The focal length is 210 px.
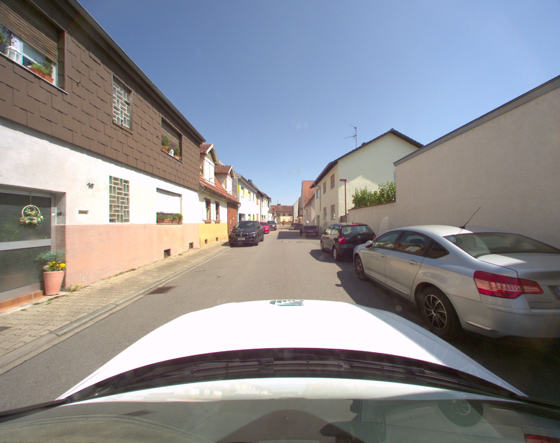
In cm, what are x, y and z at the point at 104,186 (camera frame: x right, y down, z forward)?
(-462, -85, 538)

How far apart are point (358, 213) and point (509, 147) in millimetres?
8629

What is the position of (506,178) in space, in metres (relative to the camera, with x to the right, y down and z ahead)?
(4.74, -0.87, 4.46)

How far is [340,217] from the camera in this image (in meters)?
17.3

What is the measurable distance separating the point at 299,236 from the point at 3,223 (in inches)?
733

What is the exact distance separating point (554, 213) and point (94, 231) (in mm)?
9501

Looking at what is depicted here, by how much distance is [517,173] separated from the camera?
4.26 meters

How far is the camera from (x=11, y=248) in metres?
3.69

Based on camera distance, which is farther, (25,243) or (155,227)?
(155,227)

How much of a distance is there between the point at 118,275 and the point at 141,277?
2.06 feet

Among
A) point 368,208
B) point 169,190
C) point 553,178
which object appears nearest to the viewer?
point 553,178

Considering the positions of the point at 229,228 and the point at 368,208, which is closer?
the point at 368,208

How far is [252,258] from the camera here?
8595 mm

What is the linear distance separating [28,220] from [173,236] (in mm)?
4951

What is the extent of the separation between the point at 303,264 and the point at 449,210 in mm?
4644

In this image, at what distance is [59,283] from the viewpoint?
4.26 metres

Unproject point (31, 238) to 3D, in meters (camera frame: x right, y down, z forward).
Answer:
(-4.95, 0.36, 4.12)

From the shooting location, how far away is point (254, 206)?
99.9 feet

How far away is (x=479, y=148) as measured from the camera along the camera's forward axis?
5.06 metres

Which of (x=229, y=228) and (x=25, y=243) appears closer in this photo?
(x=25, y=243)

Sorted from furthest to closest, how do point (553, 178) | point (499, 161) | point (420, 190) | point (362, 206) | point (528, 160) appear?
1. point (362, 206)
2. point (420, 190)
3. point (499, 161)
4. point (528, 160)
5. point (553, 178)

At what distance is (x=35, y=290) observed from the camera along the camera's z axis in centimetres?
415

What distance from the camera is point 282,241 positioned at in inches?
591
